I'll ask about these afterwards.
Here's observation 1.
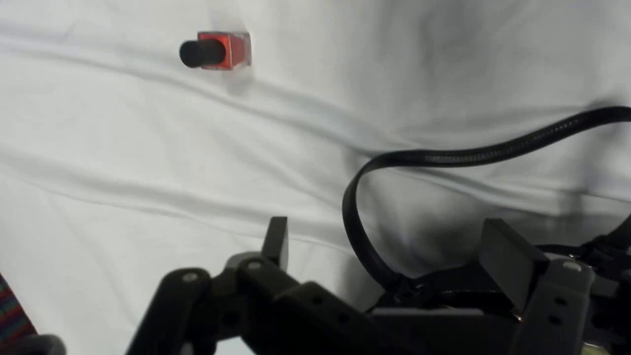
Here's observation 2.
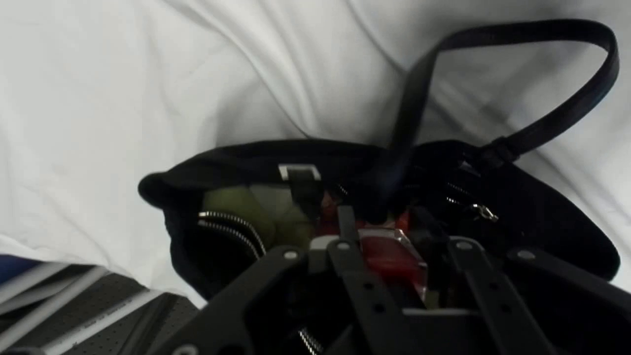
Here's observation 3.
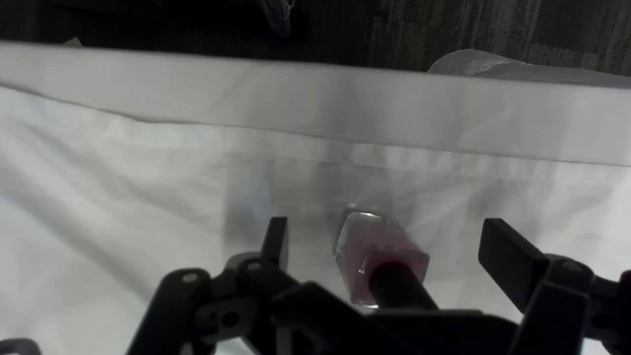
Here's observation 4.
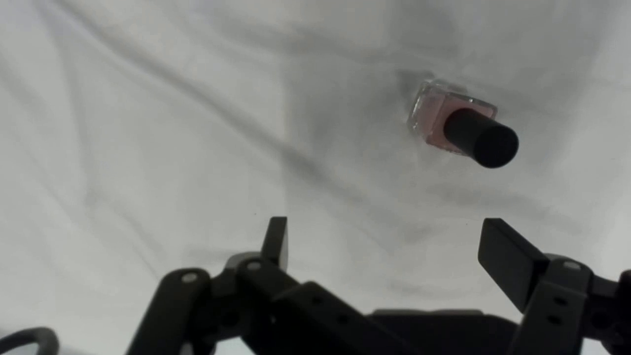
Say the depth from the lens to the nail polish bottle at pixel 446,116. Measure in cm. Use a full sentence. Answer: Looking through the camera, the nail polish bottle at pixel 446,116 is about 17.4 centimetres away.
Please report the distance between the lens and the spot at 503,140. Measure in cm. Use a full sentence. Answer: Relative to the camera, the spot at 503,140 sits at a depth of 13.9 centimetres.
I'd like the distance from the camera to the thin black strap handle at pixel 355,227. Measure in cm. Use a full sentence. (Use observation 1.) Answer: The thin black strap handle at pixel 355,227 appears at a camera distance of 26.5 centimetres.
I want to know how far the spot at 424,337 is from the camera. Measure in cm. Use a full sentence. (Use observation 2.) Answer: The picture puts the spot at 424,337 at a depth of 8.8 centimetres.
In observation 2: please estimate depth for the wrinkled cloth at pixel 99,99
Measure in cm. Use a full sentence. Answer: The depth of the wrinkled cloth at pixel 99,99 is 34.7 centimetres.
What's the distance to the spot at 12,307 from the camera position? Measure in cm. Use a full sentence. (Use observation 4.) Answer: Looking through the camera, the spot at 12,307 is about 27.4 centimetres away.
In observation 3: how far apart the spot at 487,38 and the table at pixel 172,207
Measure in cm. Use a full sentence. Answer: The estimated distance from the table at pixel 172,207 to the spot at 487,38 is 126.3 centimetres.
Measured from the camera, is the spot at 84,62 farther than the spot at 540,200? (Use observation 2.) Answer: Yes.
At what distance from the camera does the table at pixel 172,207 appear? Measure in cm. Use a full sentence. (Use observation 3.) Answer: Along the camera's viewing axis, the table at pixel 172,207 is 17.0 centimetres out.
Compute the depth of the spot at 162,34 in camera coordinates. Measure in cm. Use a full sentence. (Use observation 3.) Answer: In camera coordinates, the spot at 162,34 has a depth of 103.0 centimetres.
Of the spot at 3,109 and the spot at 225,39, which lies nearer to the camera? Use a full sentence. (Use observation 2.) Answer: Of the spot at 3,109 and the spot at 225,39, the one in front from the camera's view is the spot at 225,39.
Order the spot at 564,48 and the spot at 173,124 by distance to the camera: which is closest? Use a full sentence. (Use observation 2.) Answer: The spot at 564,48 and the spot at 173,124 differ in depth, and the closer of them is the spot at 564,48.
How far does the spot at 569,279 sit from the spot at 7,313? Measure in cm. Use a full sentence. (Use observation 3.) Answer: The vector from the spot at 7,313 to the spot at 569,279 has a length of 23.5 centimetres.
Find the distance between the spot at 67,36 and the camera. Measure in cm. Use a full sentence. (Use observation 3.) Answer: Judging by eye, the spot at 67,36 is 100.8 centimetres from the camera.
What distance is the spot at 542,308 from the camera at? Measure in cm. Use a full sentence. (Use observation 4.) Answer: From where the picture was taken, the spot at 542,308 is about 8.9 centimetres away.
